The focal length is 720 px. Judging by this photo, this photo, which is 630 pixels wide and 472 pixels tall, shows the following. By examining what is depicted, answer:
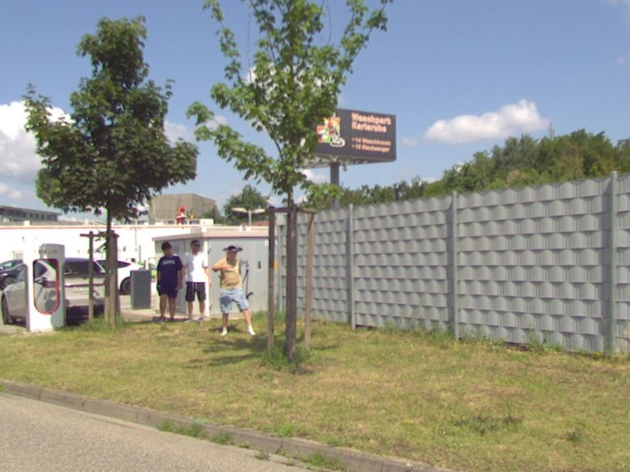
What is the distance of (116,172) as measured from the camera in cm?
1252

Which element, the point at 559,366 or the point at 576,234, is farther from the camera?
the point at 576,234

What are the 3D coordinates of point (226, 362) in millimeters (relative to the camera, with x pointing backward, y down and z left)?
(-9657, 1681, 1217)

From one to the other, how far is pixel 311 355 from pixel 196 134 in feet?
9.82

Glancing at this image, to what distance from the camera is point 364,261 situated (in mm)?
12145

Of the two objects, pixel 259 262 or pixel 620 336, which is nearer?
pixel 620 336

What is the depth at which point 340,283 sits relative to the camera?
12830 mm

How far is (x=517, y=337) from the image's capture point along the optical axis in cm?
943

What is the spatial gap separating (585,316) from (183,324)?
26.3 feet

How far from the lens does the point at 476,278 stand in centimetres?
1001

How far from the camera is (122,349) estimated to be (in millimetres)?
11565

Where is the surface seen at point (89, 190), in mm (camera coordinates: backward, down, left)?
(-12144, -755, 3852)

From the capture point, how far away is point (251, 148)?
809 cm

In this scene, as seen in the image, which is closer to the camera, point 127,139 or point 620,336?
point 620,336

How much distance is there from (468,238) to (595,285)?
6.96ft

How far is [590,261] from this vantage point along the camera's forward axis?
28.0ft

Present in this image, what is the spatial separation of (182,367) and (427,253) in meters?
4.04

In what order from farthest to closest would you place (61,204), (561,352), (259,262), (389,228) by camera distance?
(259,262) > (61,204) > (389,228) > (561,352)

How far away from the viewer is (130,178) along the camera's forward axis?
42.5 ft

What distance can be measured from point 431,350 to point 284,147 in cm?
325

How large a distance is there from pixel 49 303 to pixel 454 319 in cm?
899

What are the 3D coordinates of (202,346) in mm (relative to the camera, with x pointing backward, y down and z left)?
(-11408, 1722, 1816)

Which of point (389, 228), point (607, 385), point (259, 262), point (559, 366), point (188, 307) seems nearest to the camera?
point (607, 385)
